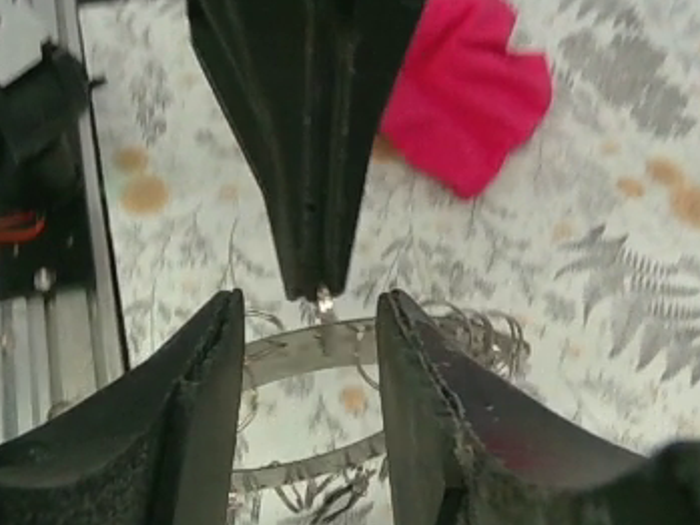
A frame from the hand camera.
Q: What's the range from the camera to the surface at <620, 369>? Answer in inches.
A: 22.2
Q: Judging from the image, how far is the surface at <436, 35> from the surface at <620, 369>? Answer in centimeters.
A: 30.6
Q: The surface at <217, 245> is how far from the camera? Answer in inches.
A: 23.5
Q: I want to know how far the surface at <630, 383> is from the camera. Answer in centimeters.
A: 56.0
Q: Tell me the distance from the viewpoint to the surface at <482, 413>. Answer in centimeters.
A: 8.8
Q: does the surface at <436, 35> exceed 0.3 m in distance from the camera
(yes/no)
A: yes
